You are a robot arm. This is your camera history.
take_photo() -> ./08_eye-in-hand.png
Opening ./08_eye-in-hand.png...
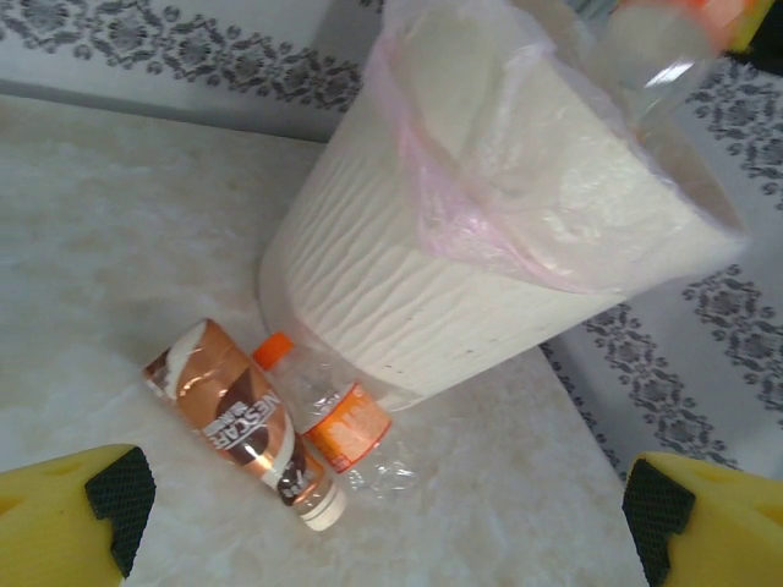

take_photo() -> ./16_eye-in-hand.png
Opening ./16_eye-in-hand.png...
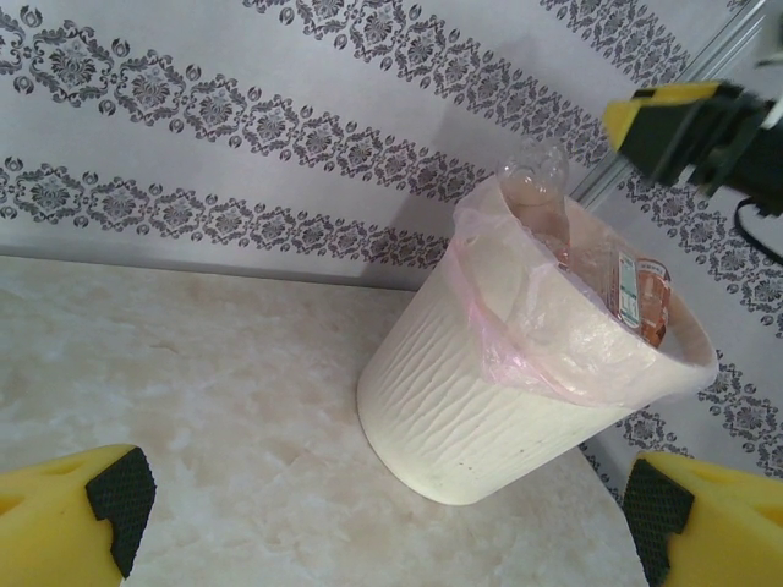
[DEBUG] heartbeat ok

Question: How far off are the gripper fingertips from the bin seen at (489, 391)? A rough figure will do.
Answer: 35 cm.

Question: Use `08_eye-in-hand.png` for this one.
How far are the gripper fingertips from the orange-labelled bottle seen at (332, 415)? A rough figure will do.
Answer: 26 cm.

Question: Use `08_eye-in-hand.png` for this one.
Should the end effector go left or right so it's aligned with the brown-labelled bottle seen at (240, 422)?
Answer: Left.

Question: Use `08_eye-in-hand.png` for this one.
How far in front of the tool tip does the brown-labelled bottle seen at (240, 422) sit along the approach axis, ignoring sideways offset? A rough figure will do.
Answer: 17 cm.

